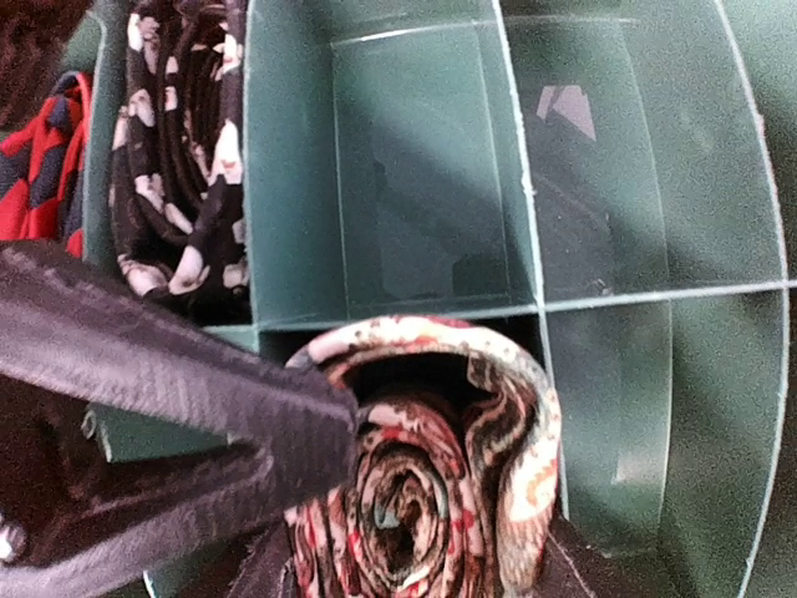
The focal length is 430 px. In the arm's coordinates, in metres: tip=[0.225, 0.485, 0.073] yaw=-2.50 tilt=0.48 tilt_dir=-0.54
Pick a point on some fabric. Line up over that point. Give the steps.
Fabric: at (176, 199)
Going straight down, the gripper lands at: (409, 506)
Error right in the image ~ -0.065 m
Error up in the image ~ 0.081 m
Image right, in the arm's axes = (cos(yaw), sin(yaw)) = (cos(-2.50), sin(-2.50)) = (-0.801, -0.598)
Image up, in the arm's axes = (-sin(yaw), cos(yaw)) = (0.598, -0.801)
Move = error right * image right + error up * image up = -0.065 * (-0.801, -0.598) + 0.081 * (0.598, -0.801) = (0.101, -0.026) m
Target = tip + move = (0.225, 0.485) + (0.101, -0.026) = (0.326, 0.459) m
Distance to move = sqrt(0.101**2 + (-0.026)**2) = 0.104 m
Lined up before the move (within 0.02 m)? 0.104 >= 0.02, so no
